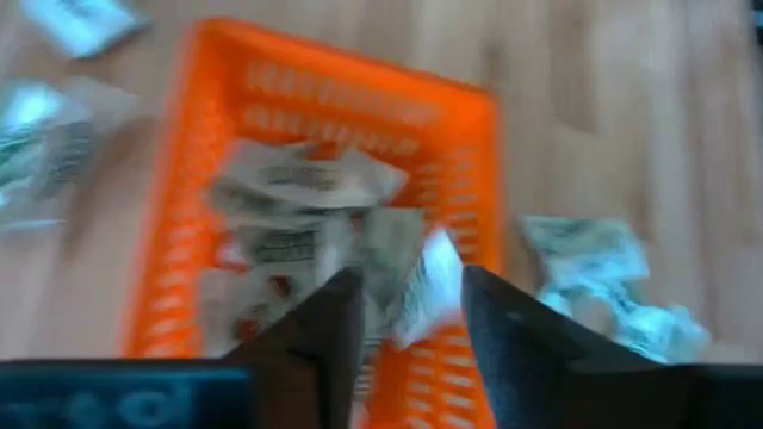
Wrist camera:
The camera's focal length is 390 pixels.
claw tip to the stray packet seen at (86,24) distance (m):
0.17
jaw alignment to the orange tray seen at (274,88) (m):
left: 0.05 and up: 0.05
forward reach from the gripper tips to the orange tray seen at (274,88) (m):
0.06
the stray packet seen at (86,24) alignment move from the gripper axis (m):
left: 0.13 and up: 0.08
